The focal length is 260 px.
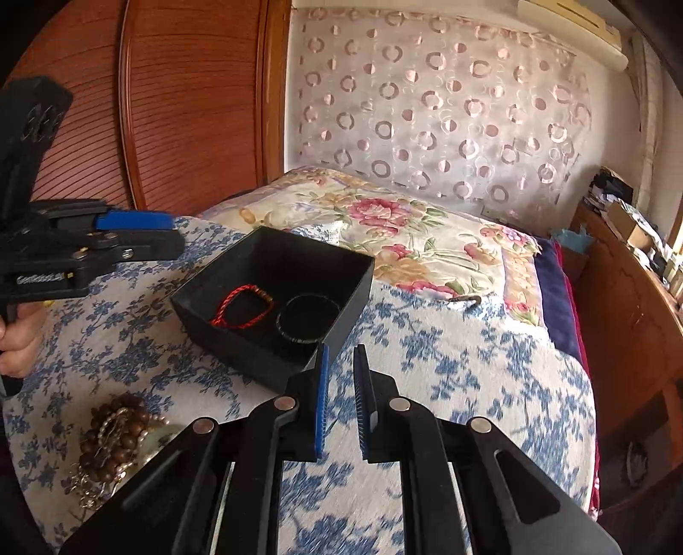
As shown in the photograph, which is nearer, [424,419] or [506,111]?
[424,419]

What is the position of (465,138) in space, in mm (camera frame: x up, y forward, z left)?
(1060, 1495, -892)

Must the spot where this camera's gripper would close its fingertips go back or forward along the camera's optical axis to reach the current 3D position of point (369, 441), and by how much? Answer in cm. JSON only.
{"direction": "back", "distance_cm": 6.0}

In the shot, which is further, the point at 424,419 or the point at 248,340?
the point at 248,340

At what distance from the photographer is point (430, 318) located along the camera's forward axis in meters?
0.253

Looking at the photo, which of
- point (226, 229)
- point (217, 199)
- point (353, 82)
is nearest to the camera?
point (226, 229)

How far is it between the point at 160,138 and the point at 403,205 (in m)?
1.082

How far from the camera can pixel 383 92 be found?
1.527 m

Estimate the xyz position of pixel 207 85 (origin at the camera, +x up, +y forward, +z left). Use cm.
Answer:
(82.1, 72.0, 53.8)

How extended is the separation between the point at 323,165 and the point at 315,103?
0.562 metres

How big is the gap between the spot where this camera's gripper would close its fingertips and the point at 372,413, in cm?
5.4

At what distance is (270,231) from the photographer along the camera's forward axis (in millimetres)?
258

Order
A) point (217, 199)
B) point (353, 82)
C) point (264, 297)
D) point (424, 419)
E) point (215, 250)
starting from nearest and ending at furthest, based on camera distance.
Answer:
point (424, 419) < point (264, 297) < point (215, 250) < point (217, 199) < point (353, 82)

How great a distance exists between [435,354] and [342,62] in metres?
2.187

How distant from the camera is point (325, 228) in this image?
2.986 ft

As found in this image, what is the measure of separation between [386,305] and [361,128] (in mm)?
1970

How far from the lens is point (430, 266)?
32.15 inches

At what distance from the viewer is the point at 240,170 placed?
113.7 cm

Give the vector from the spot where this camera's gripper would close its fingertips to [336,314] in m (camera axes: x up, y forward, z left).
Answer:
(0.012, 0.109, 0.005)

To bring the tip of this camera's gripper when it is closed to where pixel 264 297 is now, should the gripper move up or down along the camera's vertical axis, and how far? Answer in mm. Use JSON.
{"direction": "up", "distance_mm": 27}

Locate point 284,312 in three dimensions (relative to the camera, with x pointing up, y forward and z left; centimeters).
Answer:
(-2.3, 23.7, 5.2)

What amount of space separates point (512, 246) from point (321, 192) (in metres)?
0.930

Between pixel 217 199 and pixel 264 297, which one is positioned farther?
pixel 217 199

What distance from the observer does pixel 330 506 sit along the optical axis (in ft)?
0.409

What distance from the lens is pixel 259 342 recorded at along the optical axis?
21.6 centimetres

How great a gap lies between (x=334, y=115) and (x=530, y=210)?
1.697 metres

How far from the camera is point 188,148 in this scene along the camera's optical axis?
0.809 m
